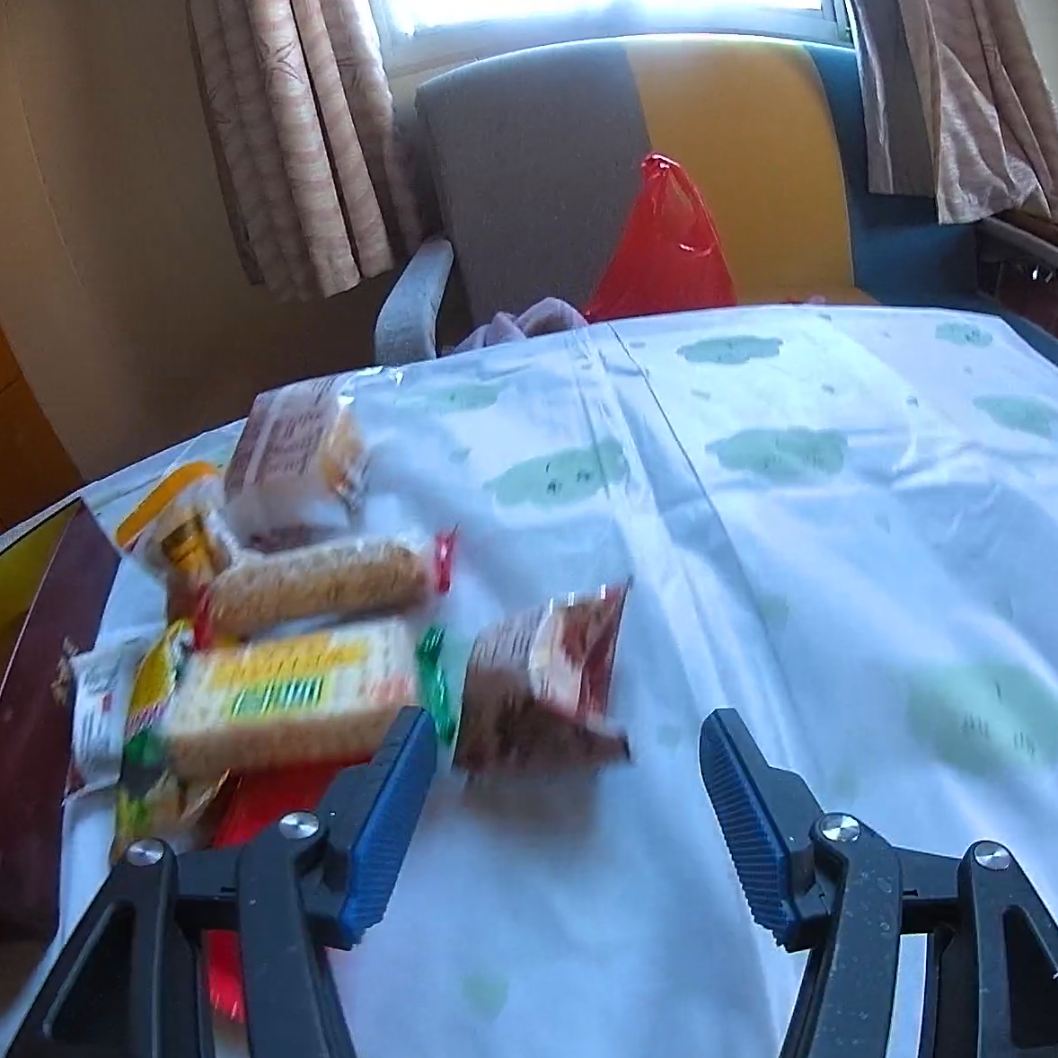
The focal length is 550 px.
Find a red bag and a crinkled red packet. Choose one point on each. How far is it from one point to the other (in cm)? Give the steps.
Red bag: at (666, 263), depth: about 52.9 cm
Crinkled red packet: at (536, 681), depth: about 14.1 cm
Difference across the image: about 38.4 cm
Depth difference = 52.9 - 14.1 = 38.8 cm
Total distance = sqrt(difference across the image^2 + depth difference^2) = sqrt(38.4^2 + 38.8^2) = 54.6 cm
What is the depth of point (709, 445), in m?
0.25
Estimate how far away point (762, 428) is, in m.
0.26
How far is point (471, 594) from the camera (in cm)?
20.9
